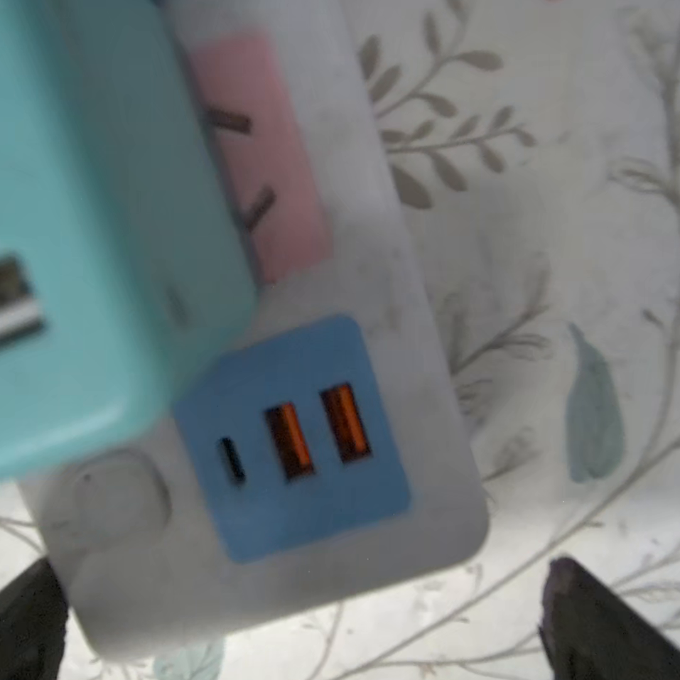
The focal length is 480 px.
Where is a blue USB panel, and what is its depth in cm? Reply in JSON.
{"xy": [292, 440], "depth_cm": 7.7}
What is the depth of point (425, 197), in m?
0.102
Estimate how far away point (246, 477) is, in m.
0.077
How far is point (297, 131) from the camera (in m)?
0.070
